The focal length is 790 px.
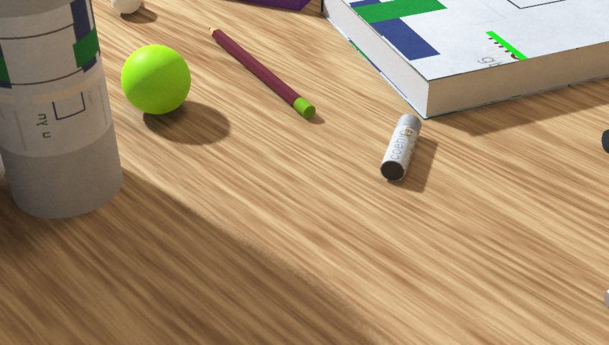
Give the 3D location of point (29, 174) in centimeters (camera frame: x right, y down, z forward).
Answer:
(-13.9, 0.1, 40.0)

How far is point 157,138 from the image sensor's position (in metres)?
0.476

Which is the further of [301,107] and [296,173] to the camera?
[301,107]

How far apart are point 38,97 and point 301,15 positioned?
28.3 cm

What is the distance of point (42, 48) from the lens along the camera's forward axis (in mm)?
360

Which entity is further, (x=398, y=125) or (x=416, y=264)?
(x=398, y=125)

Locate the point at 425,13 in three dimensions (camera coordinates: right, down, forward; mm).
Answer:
(84, -111, 548)

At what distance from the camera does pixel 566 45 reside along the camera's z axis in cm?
50.7

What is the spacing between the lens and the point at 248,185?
43.8 cm

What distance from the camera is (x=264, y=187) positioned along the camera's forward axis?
436 mm

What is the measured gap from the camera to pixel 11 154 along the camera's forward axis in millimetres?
397

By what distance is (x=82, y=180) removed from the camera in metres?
0.408

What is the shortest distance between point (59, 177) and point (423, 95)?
22.2 centimetres

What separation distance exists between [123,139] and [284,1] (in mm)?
205

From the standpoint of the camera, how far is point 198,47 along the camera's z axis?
571 millimetres

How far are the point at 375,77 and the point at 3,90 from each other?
0.251 m

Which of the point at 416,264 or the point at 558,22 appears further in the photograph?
the point at 558,22
